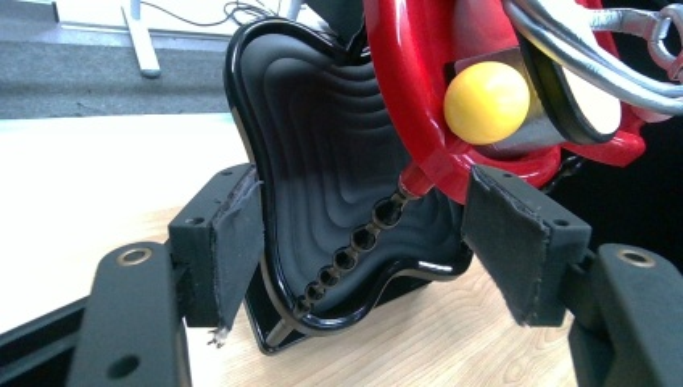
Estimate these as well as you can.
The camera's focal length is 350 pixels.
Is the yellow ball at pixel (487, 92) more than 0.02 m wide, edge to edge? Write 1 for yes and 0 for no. 1
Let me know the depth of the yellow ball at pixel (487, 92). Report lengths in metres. It's about 0.128 m away.
